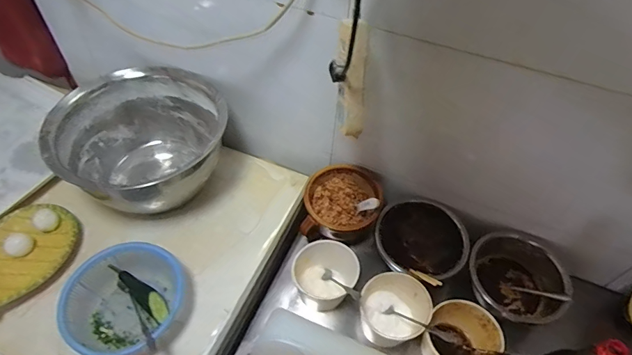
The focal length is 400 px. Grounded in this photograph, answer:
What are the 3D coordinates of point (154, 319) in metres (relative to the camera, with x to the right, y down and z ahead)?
(-0.251, 0.221, 0.623)

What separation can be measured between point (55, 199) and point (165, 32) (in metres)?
0.435

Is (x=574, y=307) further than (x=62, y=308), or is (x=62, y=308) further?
(x=574, y=307)

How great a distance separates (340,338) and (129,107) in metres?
0.610

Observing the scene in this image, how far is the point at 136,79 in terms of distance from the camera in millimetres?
796

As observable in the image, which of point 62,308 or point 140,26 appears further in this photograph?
point 140,26

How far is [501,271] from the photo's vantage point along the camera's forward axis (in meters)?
0.780

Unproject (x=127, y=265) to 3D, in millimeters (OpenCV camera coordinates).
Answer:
(-314, 146, 669)

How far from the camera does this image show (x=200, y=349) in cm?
62.0

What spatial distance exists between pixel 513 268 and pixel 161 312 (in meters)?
0.645

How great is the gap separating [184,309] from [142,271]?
102 millimetres

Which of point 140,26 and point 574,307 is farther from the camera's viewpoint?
point 140,26

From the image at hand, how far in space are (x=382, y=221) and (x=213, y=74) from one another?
1.734ft

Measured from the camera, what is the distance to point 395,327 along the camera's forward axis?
0.691m

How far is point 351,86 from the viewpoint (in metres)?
0.569

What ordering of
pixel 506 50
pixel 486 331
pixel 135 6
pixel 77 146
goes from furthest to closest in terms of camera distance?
1. pixel 135 6
2. pixel 77 146
3. pixel 486 331
4. pixel 506 50

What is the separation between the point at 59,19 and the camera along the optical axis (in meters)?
0.834

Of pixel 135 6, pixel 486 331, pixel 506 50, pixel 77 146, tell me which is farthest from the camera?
pixel 135 6

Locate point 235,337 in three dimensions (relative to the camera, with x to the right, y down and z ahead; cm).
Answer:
(-13.6, 27.0, 67.8)

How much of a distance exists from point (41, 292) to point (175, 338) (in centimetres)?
23.6

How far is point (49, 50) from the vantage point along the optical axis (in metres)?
0.921

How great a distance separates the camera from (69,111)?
29.17 inches

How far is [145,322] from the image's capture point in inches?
25.00
